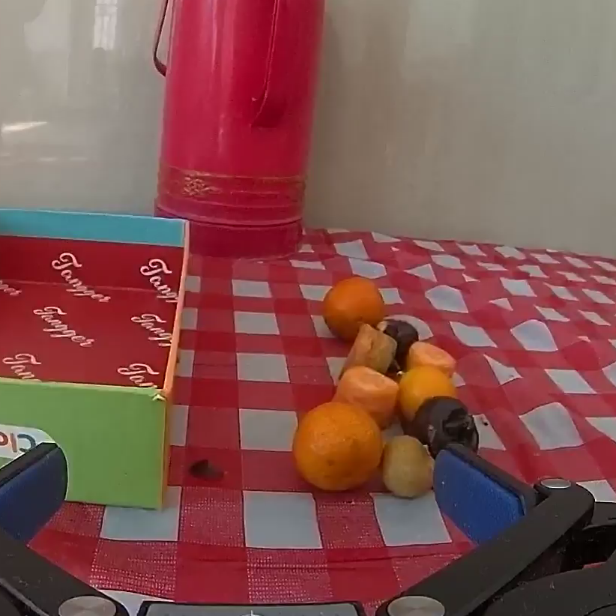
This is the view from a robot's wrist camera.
Looking at the picture, what's the actual width of the orange fruit @ x=337, y=437?
3.8 cm
What depth would a depth sensor at the camera report for the dark fruit @ x=441, y=420?
24.5 cm
Next, the distance between the dark fruit @ x=441, y=420 and the orange fruit @ x=337, y=437.
5.6 cm
